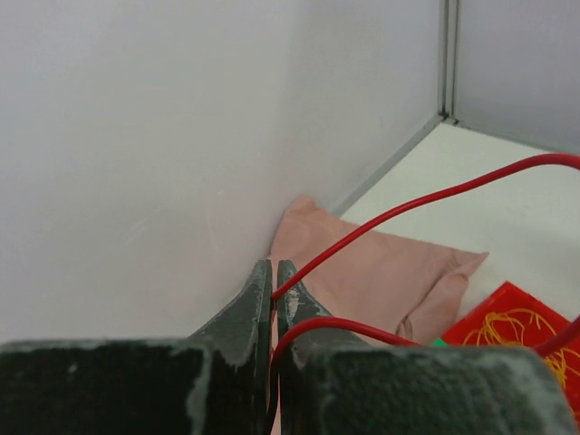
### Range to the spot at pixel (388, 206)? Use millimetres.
about 739 mm

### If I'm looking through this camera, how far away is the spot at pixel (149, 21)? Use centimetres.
about 41 cm

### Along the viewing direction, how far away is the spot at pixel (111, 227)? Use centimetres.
about 47 cm

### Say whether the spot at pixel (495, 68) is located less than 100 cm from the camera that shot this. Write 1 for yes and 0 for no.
1

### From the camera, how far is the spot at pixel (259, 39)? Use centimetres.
about 51 cm

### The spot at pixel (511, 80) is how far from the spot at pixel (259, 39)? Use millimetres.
about 552 mm

